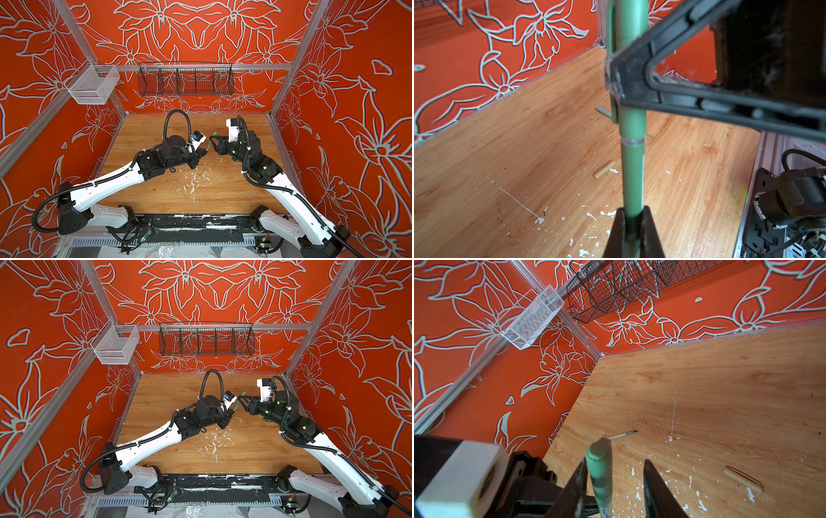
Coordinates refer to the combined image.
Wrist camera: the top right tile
[INFO] depth to the matching green pen cap at (630, 26): 6cm.
[INFO] measured depth of the surface at (483, 242): 31cm.
[INFO] distant one of the dark green pen at (632, 180), the surface at (500, 139): The surface at (500, 139).
[INFO] line length the matching green pen cap at (630, 26) to the surface at (561, 184): 38cm.
[INFO] camera-to-surface at (766, 227) distance: 33cm.
[INFO] the surface at (561, 184) camera depth: 38cm.
[INFO] camera-to-surface at (469, 18) distance: 40cm.
[INFO] the surface at (479, 252) distance to camera: 31cm.
